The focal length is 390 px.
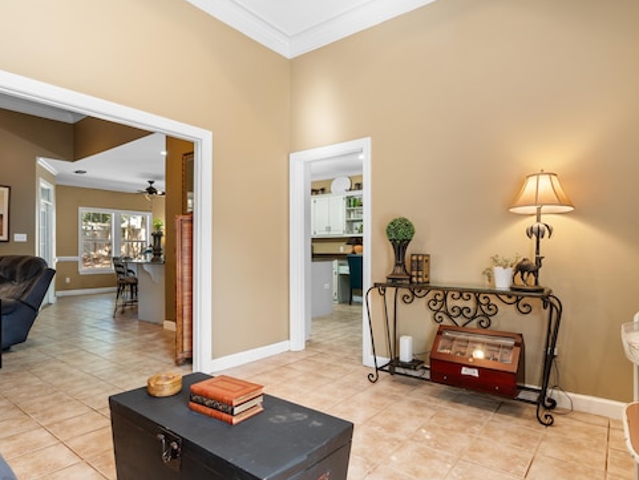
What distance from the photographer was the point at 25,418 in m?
2.56

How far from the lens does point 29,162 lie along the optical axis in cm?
628

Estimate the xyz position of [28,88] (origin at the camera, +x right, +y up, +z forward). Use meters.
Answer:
(-1.79, 0.93, 2.39)

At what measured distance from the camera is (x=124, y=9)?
2862 mm

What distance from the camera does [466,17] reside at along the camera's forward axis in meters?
3.13

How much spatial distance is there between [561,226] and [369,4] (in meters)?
2.56

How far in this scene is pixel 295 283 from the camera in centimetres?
424

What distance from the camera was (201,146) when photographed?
3443 millimetres

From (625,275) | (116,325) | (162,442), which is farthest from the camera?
(116,325)

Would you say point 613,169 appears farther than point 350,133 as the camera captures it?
No

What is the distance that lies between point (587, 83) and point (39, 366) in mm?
5152

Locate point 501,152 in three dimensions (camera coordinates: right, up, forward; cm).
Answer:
(139, 67, 296)

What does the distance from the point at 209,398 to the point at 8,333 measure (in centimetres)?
393

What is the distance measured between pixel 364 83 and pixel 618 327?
112 inches

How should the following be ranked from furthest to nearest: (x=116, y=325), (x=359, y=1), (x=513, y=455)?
(x=116, y=325) → (x=359, y=1) → (x=513, y=455)

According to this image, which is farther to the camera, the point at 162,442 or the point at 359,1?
the point at 359,1

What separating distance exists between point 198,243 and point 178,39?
1722 mm

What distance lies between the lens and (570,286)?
2.69m

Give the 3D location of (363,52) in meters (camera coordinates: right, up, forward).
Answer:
(0.42, 1.80, 3.73)

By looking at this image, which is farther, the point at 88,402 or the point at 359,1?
the point at 359,1

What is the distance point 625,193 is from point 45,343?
581 cm

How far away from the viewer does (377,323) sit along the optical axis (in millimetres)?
3636

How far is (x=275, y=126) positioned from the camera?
13.6 ft
